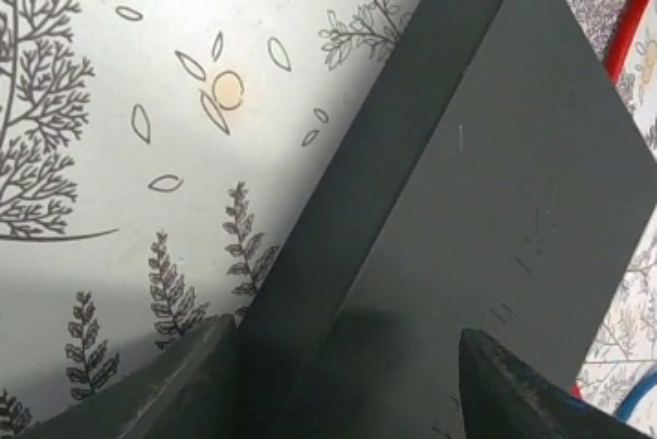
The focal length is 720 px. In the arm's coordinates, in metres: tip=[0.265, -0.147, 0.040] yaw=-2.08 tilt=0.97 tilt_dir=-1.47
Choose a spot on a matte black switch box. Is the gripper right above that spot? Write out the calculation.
Matte black switch box: at (489, 190)
Where the gripper would land: (348, 343)
Offset right in the image ≈ 0.038 m
Offset up in the image ≈ 0.026 m
Image right, in the arm's axes = (cos(yaw), sin(yaw)) = (cos(-2.08), sin(-2.08)) = (-0.487, -0.873)
Image up, in the arm's axes = (-sin(yaw), cos(yaw)) = (0.873, -0.487)
Move = offset right * image right + offset up * image up = 0.038 * (-0.487, -0.873) + 0.026 * (0.873, -0.487) = (0.004, -0.046) m
Goal = tip + move = (0.265, -0.147) + (0.004, -0.046) = (0.269, -0.193) m
Distance to move = sqrt(0.004^2 + (-0.046)^2) = 0.046 m
Lined up (within 0.02 m)? 0.046 >= 0.02, so no
